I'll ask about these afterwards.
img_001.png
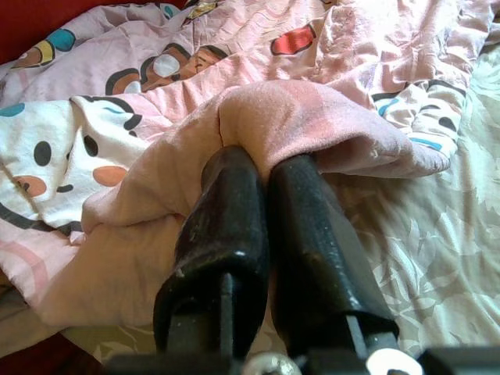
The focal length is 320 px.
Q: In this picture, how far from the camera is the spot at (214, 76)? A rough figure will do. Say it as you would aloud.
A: Forty-one centimetres.
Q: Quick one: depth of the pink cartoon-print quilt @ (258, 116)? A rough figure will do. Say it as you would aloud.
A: Eight centimetres.
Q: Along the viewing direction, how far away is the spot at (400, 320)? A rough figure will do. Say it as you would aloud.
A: Twenty-eight centimetres.
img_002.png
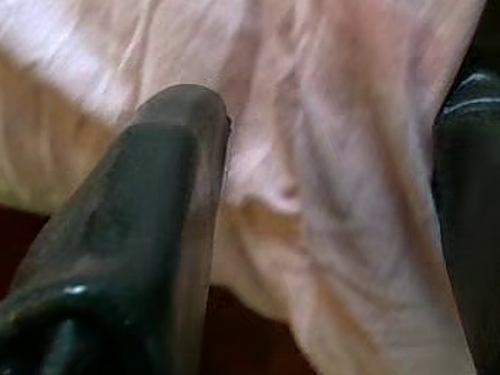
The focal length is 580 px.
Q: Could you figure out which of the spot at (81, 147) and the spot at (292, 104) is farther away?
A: The spot at (81, 147).
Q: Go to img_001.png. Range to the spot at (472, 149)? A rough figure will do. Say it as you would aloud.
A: Thirty-seven centimetres.
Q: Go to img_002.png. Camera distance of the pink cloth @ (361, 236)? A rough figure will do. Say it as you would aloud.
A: Ten centimetres.
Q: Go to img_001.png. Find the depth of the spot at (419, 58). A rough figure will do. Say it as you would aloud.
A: Thirty-nine centimetres.
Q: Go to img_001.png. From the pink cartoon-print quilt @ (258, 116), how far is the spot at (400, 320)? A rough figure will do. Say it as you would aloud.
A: Twenty-eight centimetres.
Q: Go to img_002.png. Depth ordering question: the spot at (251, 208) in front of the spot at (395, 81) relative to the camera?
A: No.
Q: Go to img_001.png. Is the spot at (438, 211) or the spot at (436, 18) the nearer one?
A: The spot at (438, 211).
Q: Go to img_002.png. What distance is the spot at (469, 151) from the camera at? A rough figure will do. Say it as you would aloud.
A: Seven centimetres.
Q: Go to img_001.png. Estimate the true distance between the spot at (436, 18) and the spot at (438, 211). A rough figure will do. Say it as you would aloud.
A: Twenty-seven centimetres.
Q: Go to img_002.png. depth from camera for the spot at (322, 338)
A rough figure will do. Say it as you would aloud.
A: Eleven centimetres.
